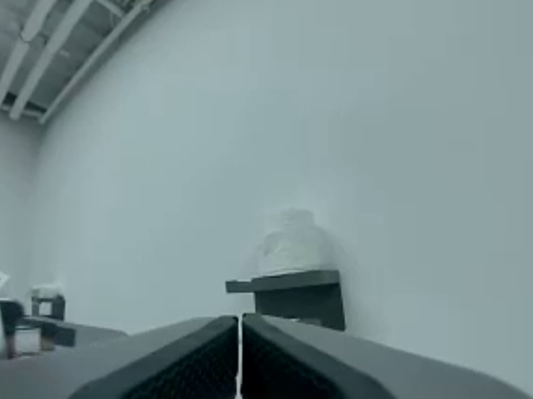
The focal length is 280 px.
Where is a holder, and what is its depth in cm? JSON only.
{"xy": [289, 295], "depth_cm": 46.8}
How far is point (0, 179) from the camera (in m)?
1.761
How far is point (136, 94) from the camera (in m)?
1.152
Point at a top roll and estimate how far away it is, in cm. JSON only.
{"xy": [293, 241], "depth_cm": 41.0}
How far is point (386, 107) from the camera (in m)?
0.479
